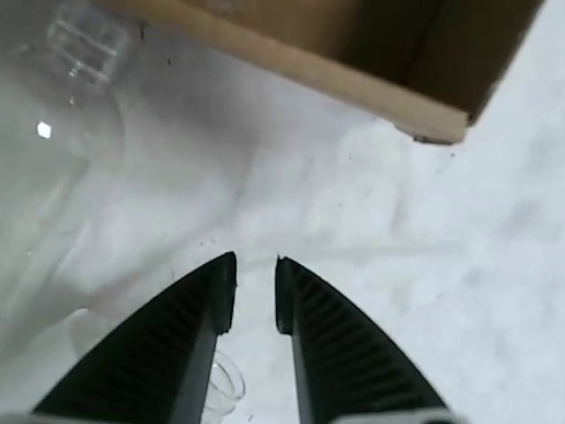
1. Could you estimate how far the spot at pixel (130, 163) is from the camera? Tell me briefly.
Looks like 14.6 cm.
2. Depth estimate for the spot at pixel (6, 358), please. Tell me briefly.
About 16.2 cm.
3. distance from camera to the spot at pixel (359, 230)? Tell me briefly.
15.3 cm from the camera.
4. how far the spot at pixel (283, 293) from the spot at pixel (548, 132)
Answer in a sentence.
The distance is about 9.1 cm.
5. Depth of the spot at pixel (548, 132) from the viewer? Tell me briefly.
14.6 cm, roughly.
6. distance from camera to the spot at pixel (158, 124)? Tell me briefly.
Depth: 14.3 cm.
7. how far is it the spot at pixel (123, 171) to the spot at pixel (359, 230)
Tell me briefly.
Around 7.4 cm.
